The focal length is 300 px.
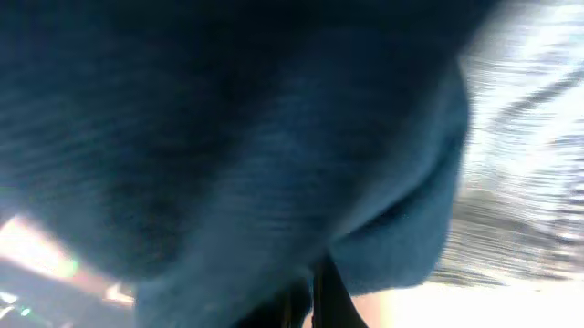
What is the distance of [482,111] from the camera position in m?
0.12

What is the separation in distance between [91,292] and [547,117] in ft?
1.61

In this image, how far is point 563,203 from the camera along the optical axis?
121mm

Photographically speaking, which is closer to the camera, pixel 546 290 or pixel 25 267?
pixel 546 290

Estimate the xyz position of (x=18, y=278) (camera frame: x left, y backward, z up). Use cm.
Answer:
(36.0, -39.1, -15.4)

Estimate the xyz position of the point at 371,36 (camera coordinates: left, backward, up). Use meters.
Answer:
(-0.031, -0.110, 0.047)

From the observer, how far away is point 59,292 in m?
0.39

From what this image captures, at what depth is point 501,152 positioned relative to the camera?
12.1 cm

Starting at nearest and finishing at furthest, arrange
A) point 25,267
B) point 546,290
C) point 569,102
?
point 569,102
point 546,290
point 25,267

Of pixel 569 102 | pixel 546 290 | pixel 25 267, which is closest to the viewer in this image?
pixel 569 102

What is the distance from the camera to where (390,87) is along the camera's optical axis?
0.375ft

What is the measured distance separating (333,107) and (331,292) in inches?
2.71

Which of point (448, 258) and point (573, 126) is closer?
point (573, 126)

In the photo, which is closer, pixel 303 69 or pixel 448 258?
pixel 303 69

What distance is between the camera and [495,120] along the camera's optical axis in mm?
122

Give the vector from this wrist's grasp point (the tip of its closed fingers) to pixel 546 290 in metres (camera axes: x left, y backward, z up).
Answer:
(-0.129, -0.052, -0.029)

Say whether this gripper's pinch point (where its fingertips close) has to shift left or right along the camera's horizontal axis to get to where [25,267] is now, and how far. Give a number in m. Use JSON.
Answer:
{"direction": "left", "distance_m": 0.343}

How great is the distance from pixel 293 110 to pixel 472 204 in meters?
0.10

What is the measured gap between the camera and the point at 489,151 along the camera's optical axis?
0.409ft

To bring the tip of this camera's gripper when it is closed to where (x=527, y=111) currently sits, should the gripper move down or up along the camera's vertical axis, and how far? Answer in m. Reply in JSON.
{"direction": "up", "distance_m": 0.054}

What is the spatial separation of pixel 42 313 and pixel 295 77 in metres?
0.50

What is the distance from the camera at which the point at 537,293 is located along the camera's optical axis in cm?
15.0

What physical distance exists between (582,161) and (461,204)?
4.6 cm

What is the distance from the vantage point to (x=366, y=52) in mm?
111

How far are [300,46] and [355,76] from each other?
0.078 feet

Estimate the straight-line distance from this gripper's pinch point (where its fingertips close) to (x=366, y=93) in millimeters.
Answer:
71

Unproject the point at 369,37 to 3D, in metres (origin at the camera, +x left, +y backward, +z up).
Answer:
(-0.030, -0.111, 0.047)
